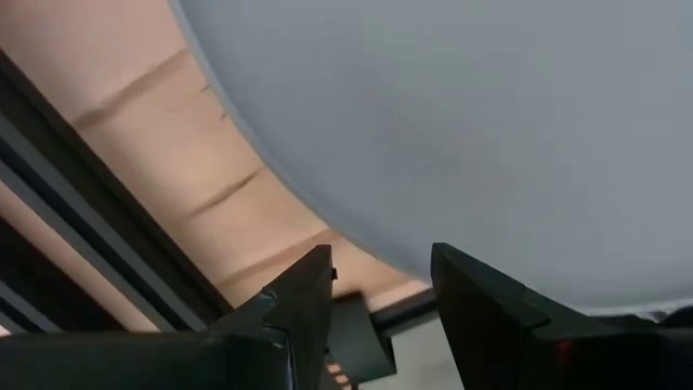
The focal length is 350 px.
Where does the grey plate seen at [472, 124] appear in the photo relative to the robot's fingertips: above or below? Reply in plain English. In the photo, the grey plate seen at [472, 124] is above the robot's fingertips.
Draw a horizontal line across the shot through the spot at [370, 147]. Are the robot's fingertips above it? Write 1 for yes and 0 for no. 0.
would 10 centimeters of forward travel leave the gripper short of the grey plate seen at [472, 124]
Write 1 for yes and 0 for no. 0
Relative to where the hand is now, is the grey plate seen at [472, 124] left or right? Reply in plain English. To reach the grey plate seen at [472, 124], the hand has to go right.
